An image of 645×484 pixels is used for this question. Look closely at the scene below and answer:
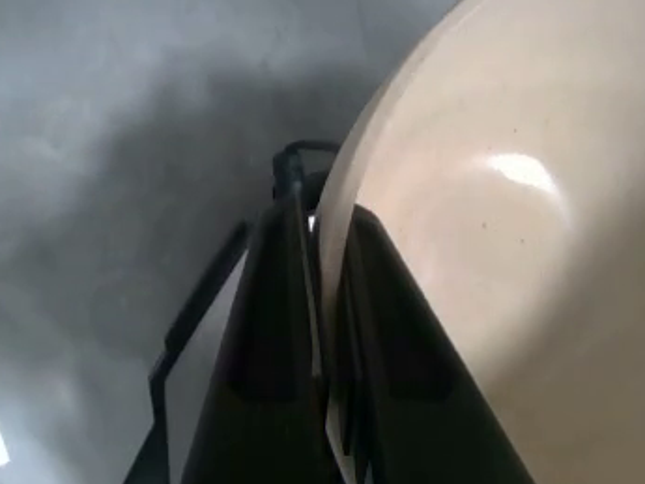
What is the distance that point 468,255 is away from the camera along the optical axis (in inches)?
6.36

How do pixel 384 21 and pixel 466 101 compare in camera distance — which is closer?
pixel 466 101

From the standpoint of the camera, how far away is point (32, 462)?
706mm

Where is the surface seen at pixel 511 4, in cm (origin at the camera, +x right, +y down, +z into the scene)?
(3.5, -4.5, 11.8)

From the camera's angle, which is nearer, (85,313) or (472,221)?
(472,221)

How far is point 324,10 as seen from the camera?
0.653 meters

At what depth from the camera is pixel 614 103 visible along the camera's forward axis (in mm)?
153

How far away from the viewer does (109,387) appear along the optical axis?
0.708 m

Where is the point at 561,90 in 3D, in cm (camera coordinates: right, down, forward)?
(5.6, -3.6, 14.8)

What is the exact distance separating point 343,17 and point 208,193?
24.0 cm

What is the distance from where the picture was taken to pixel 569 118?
0.509ft

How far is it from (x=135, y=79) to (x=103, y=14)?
0.233 ft

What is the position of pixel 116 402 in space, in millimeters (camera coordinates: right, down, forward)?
(-249, 194, 715)

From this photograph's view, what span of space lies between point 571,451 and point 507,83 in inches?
3.73

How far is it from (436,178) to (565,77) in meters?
0.037

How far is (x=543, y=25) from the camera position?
0.130 metres

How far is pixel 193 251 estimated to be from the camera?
683 mm

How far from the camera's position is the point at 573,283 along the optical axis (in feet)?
0.559

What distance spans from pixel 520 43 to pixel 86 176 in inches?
23.12

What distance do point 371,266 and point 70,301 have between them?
0.646 m

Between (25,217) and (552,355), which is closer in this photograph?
(552,355)
